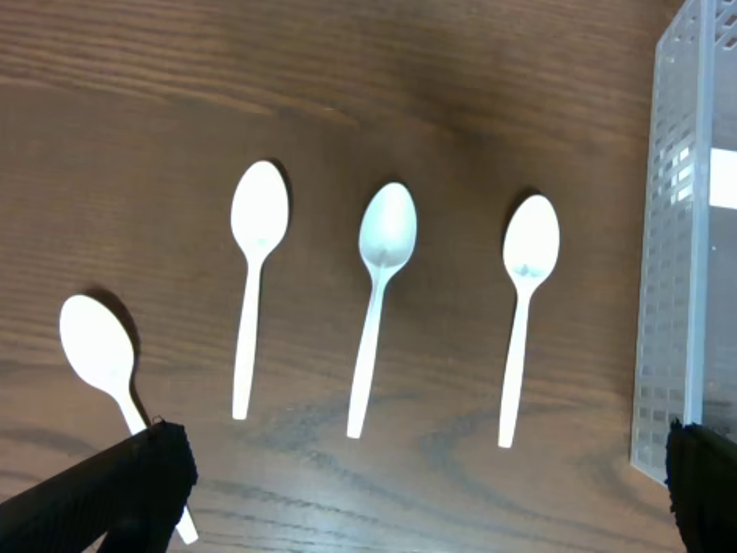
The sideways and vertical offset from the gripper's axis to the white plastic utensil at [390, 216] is 2.2 cm to the left and 4.5 cm down.
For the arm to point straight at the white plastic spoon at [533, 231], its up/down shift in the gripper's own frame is 5.6 cm down.
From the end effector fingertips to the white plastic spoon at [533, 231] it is 26.9 cm.
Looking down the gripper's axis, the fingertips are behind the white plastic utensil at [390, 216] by 25.0 cm.
